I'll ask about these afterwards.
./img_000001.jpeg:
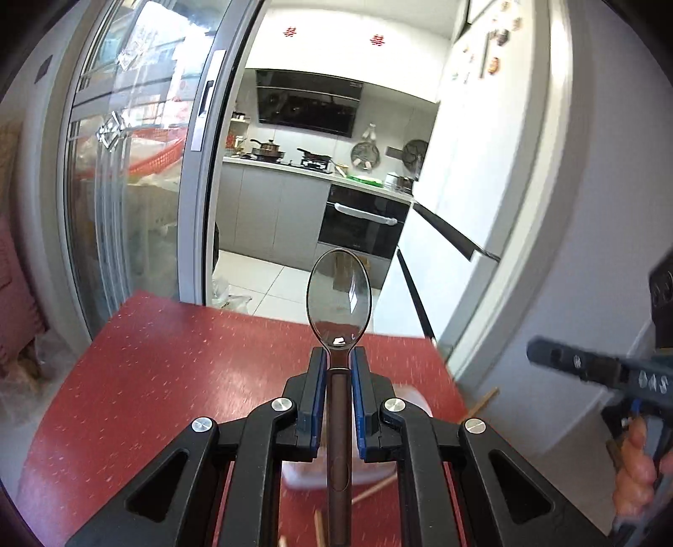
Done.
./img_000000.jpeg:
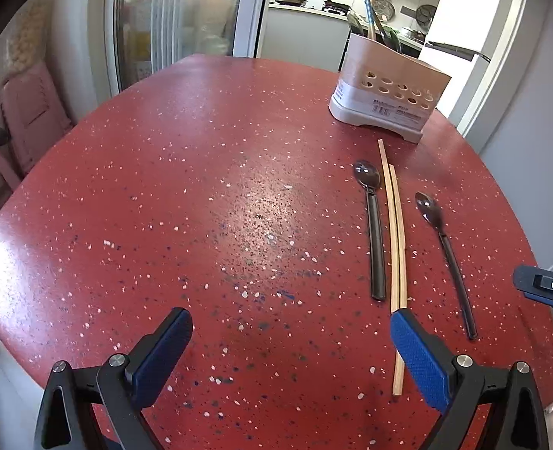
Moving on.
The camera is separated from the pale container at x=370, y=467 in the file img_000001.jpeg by 263 mm.
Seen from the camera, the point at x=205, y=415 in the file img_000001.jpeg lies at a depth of 310 mm.
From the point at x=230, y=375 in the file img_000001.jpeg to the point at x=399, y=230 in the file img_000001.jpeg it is 1715 mm.
